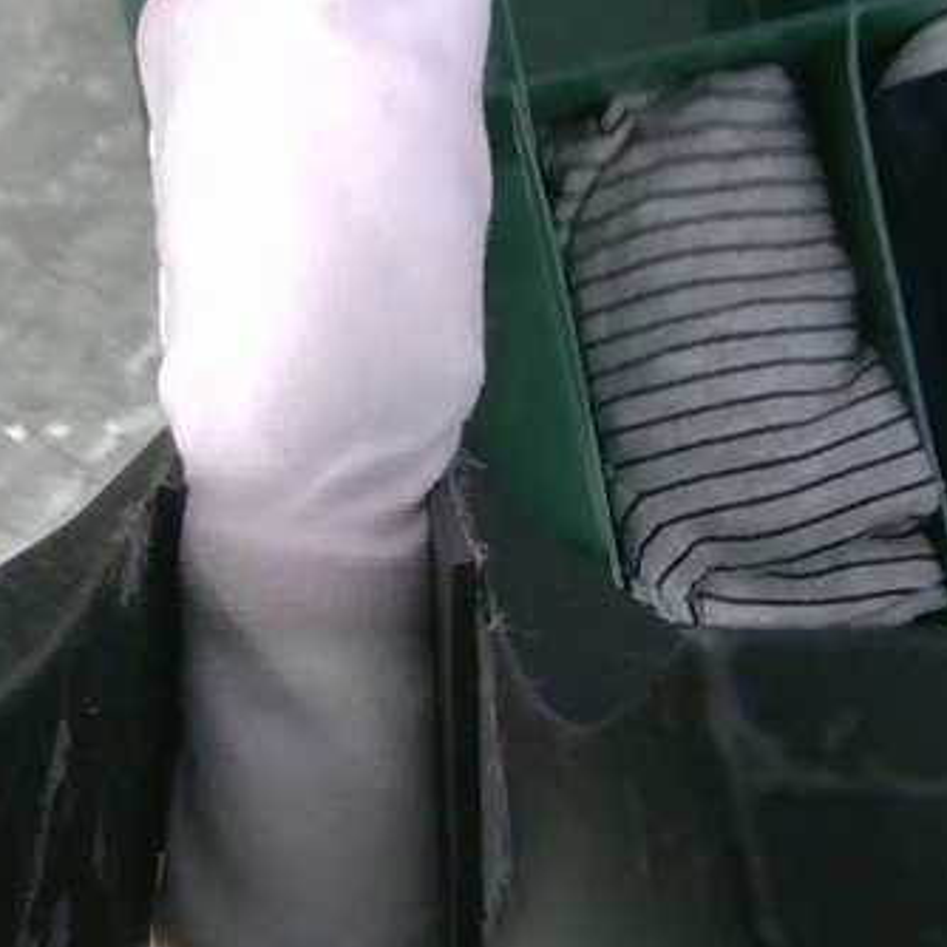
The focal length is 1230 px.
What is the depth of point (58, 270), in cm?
30.0
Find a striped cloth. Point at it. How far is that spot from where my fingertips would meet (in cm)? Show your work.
Where the fingertips would meet: at (326, 461), depth ≈ 14.9 cm
Striped cloth: at (764, 460), depth ≈ 22.3 cm
Forward = object depth - fingertip depth = 22.3 - 14.9 = 7.4 cm
Right of the fingertips ≈ 7.7 cm
Down from the fingertips ≈ 0.9 cm
Distance = √(forward² + right² + down²) = √(7.4² + 7.7² + 0.9²) = 10.7 cm
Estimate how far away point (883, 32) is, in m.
0.23
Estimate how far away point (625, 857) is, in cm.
5.2
